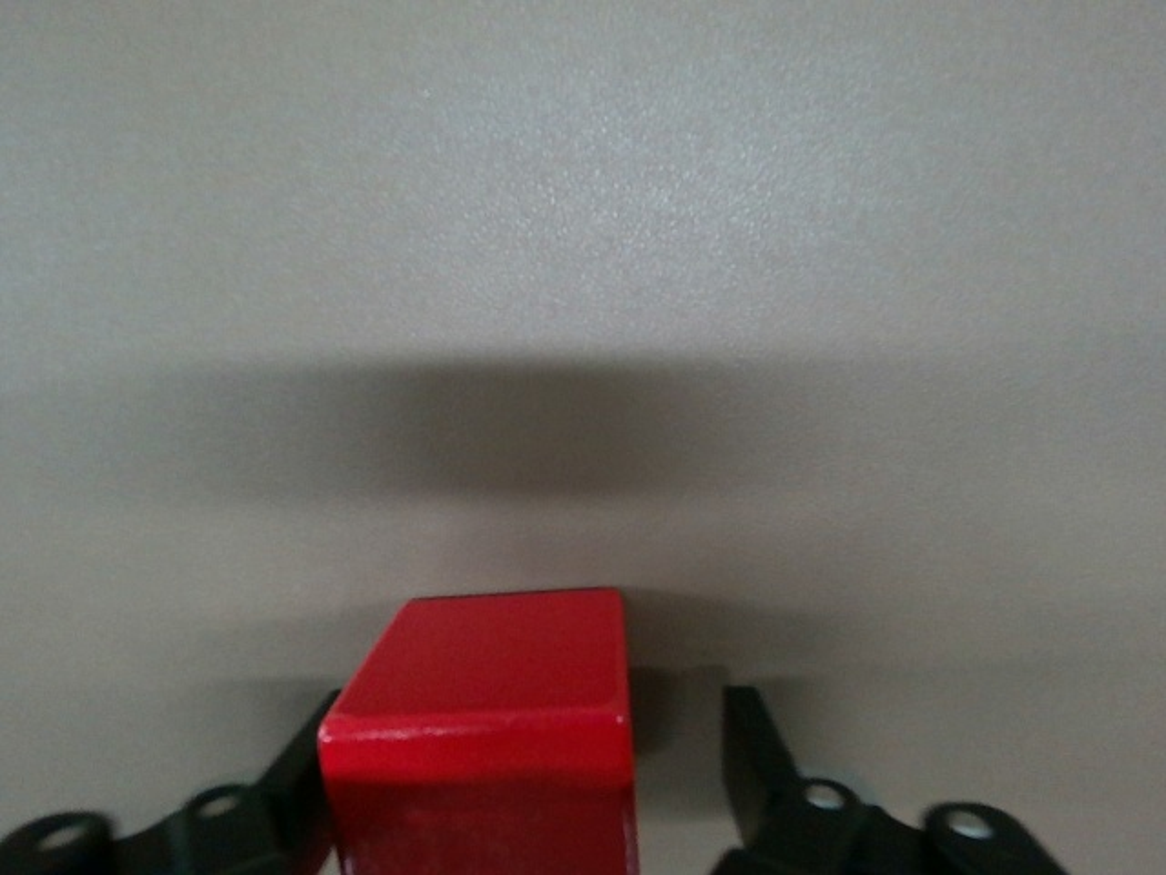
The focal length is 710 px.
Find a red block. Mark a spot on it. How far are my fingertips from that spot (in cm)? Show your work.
Where the fingertips would meet: at (544, 712), depth: about 16.4 cm
Red block: at (476, 742), depth: about 10.5 cm
Ahead = object depth - fingertip depth = 10.5 - 16.4 = -5.9 cm
Right of the fingertips: about -0.6 cm
Down from the fingertips: about -1.8 cm
Total distance = sqrt(ahead^2 + right^2 + down^2) = sqrt((-5.9)^2 + (-0.6)^2 + (-1.8)^2) = 6.2 cm
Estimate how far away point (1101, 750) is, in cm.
15.2
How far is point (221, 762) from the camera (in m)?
0.154
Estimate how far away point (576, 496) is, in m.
0.143
